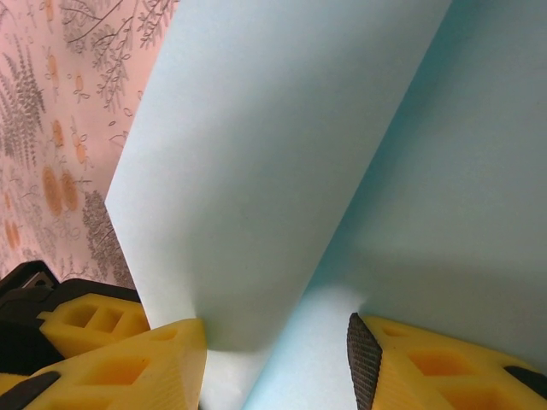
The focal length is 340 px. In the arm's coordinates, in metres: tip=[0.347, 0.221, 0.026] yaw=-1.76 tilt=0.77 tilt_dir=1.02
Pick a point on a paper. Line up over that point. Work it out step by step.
Paper: at (272, 97)
Spot straight below the gripper: (282, 330)
Error right in the image ≈ 0.001 m
Error up in the image ≈ 0.062 m
Image right, in the arm's axes = (cos(yaw), sin(yaw)) = (cos(-1.76), sin(-1.76)) = (-0.188, -0.982)
Image up, in the arm's axes = (-sin(yaw), cos(yaw)) = (0.982, -0.188)
Move = error right × image right + error up × image up = 0.001 × (-0.188, -0.982) + 0.062 × (0.982, -0.188) = (0.061, -0.013) m
Target = tip + move = (0.347, 0.221) + (0.061, -0.013) = (0.408, 0.208) m
Distance to move = √(0.061² + (-0.013)²) = 0.062 m
Lined up before moving (within 0.02 m)? 0.062 ≥ 0.02, so no
